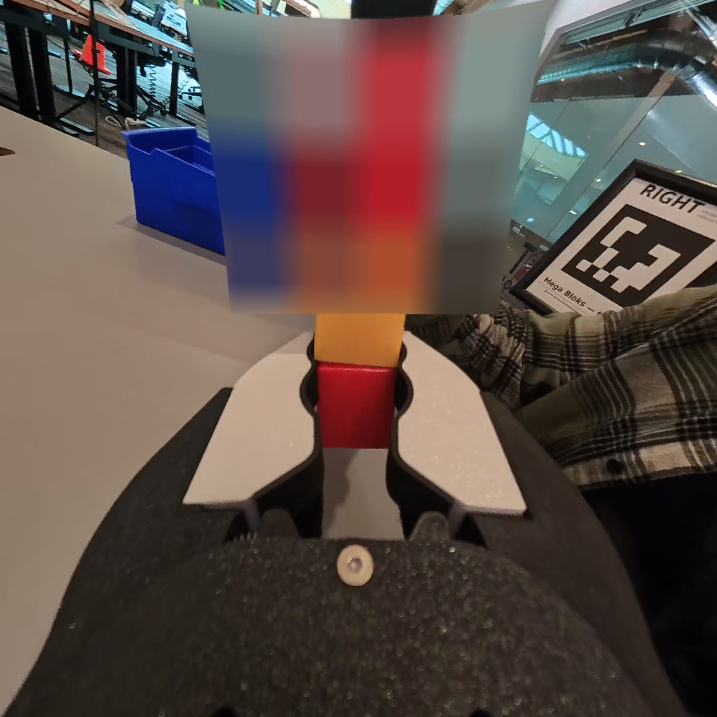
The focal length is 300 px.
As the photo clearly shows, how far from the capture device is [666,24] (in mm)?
2567

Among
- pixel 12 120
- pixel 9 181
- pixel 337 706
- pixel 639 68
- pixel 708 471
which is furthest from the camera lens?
pixel 639 68

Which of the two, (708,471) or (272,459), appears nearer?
(272,459)

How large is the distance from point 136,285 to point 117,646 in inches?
14.17

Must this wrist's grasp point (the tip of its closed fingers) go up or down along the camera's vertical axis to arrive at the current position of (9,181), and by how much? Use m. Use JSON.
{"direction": "up", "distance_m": 0.198}

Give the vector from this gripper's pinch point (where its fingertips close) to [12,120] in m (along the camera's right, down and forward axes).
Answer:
(-0.533, -0.358, 0.321)

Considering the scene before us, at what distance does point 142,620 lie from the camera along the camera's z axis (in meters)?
0.043

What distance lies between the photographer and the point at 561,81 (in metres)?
3.264

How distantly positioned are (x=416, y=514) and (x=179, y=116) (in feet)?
18.597

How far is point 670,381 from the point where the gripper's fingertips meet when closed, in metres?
0.308

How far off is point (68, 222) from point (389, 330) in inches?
17.47

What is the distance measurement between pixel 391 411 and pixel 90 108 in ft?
14.057

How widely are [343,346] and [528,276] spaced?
704mm

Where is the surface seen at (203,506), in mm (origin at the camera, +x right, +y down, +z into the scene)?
(-32, 30, 61)

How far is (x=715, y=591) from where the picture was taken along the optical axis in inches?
7.74

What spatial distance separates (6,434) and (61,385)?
0.139ft

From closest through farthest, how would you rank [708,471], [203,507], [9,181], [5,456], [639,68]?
[203,507] → [5,456] → [708,471] → [9,181] → [639,68]

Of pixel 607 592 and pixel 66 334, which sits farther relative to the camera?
pixel 66 334

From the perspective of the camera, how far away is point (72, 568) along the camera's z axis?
150 mm

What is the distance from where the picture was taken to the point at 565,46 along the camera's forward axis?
310.1 centimetres

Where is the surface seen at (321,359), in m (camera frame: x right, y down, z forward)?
(-0.013, 0.000, 0.109)

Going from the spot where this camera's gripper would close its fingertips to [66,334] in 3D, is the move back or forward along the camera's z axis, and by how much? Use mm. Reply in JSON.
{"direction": "forward", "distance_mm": 98}

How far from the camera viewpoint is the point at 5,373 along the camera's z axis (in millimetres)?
201

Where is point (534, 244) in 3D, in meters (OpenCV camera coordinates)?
(1.662, -1.074, 2.833)

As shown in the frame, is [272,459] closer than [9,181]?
Yes

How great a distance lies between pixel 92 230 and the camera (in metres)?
0.352

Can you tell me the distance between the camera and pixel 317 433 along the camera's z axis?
7.8cm
